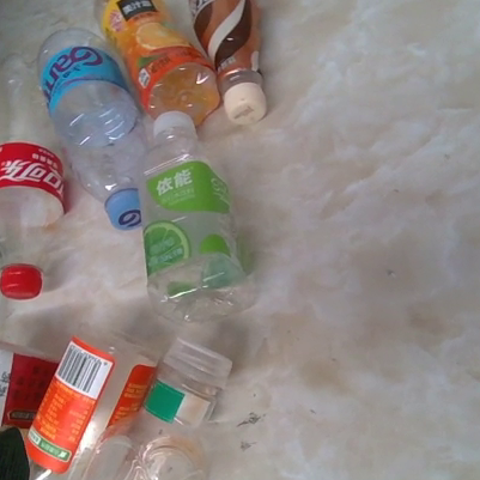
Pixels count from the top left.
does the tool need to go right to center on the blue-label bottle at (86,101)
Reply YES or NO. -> NO
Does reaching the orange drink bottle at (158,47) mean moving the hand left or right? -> left
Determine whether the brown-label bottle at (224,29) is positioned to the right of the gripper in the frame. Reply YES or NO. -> NO
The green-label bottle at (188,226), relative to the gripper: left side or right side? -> left
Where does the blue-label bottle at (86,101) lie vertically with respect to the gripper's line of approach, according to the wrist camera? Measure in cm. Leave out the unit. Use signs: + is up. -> 3
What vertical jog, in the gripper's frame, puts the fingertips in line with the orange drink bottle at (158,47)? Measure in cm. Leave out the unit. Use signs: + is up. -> 7
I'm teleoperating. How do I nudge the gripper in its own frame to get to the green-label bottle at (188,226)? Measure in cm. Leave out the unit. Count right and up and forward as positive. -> [-4, -3, 21]
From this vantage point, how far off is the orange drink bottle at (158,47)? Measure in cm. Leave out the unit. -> 36
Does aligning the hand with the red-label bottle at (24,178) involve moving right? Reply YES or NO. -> NO
